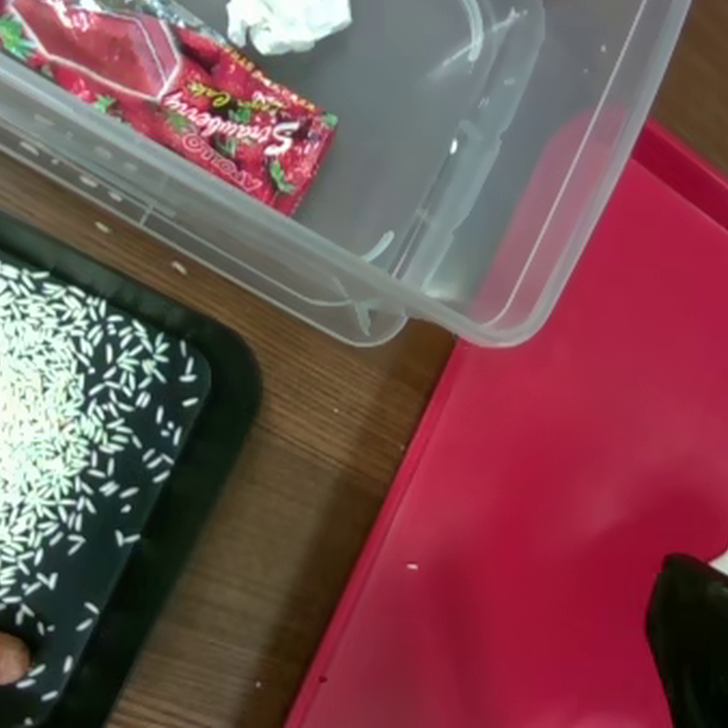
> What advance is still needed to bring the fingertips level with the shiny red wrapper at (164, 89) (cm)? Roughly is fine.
21 cm.
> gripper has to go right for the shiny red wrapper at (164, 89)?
No.
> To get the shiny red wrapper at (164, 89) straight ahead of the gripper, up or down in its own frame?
Up.
